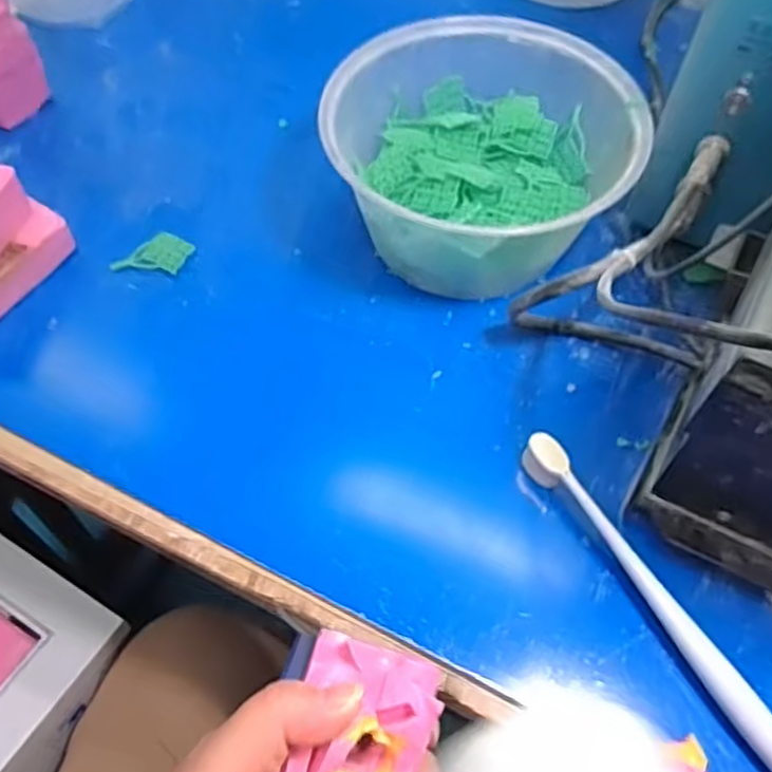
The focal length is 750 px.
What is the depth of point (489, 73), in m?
0.388
